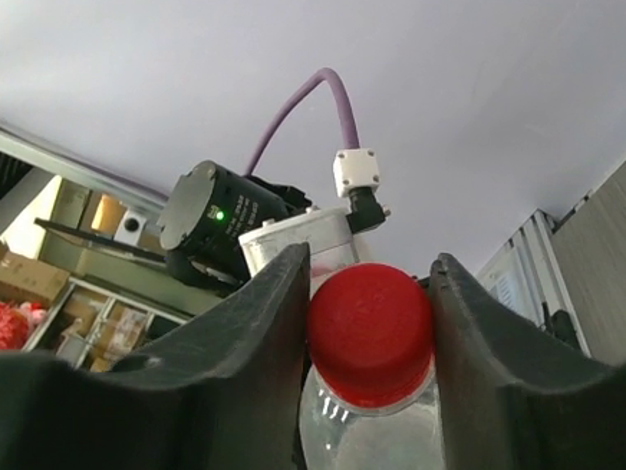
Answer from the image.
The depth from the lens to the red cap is 13.6 centimetres.
